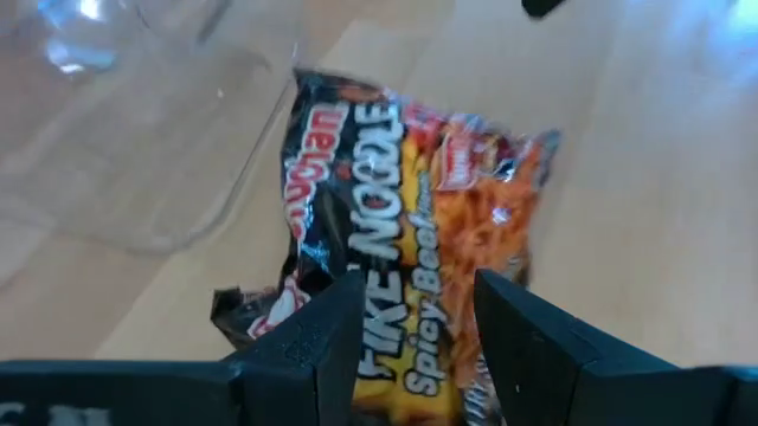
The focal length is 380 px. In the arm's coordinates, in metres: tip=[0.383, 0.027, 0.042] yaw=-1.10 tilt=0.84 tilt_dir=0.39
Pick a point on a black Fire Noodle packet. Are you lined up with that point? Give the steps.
Black Fire Noodle packet: pixel (403, 237)
Spot straight below the gripper: (413, 292)
Offset right in the image: about -0.003 m
Offset up in the image: about 0.017 m
Image right, in the arm's axes = (cos(yaw), sin(yaw)) = (cos(-1.10), sin(-1.10)) = (0.454, -0.891)
Image up, in the arm's axes = (-sin(yaw), cos(yaw)) = (0.891, 0.454)
Move = offset right * image right + offset up * image up = -0.003 * (0.454, -0.891) + 0.017 * (0.891, 0.454) = (0.014, 0.010) m
New position = tip + move = (0.383, 0.027) + (0.014, 0.010) = (0.397, 0.037) m
Distance to move = sqrt(0.014^2 + 0.010^2) = 0.017 m
Lined up (within 0.02 m)? 0.017 < 0.02, so yes
